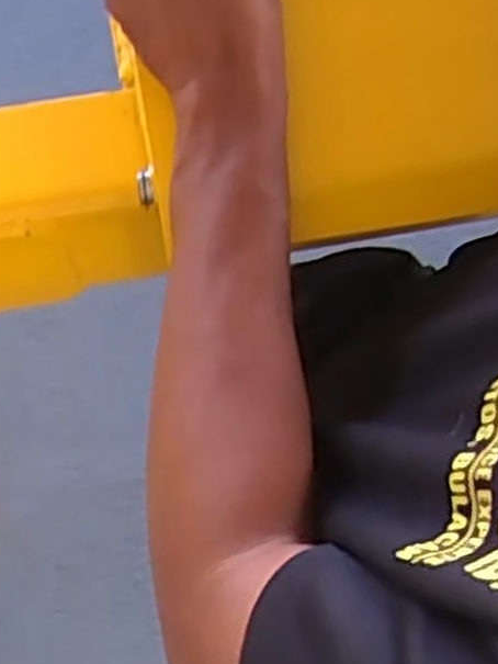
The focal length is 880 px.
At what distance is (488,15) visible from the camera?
49.7 cm

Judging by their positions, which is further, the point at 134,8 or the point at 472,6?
the point at 472,6

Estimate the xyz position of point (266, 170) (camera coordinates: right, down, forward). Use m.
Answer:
(0.008, -0.078, 0.423)

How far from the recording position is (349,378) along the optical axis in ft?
1.511

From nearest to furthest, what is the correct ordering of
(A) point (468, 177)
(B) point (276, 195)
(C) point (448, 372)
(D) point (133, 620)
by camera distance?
(C) point (448, 372) → (B) point (276, 195) → (A) point (468, 177) → (D) point (133, 620)

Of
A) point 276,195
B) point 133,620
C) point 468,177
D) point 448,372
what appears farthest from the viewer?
point 133,620

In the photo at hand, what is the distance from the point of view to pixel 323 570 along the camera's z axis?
321 millimetres

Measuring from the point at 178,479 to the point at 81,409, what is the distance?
4.041 ft

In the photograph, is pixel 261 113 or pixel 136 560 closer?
pixel 261 113

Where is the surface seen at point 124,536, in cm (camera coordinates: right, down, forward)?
(-20.8, 33.8, 147.7)

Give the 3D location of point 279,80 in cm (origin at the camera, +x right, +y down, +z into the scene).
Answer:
(1.5, -12.8, 44.2)

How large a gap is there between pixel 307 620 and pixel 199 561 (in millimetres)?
74

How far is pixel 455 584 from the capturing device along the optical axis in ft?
0.822

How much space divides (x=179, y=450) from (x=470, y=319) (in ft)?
0.439

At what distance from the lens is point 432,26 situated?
497 millimetres

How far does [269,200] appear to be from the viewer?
0.418 m

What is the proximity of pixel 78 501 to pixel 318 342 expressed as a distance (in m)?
1.037

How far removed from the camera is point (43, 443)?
1.550 metres

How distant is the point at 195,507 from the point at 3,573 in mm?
1196

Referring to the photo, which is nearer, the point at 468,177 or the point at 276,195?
the point at 276,195

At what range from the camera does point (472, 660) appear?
0.763 feet

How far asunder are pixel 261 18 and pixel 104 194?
14.5 centimetres

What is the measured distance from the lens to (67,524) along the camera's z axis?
148.3 centimetres
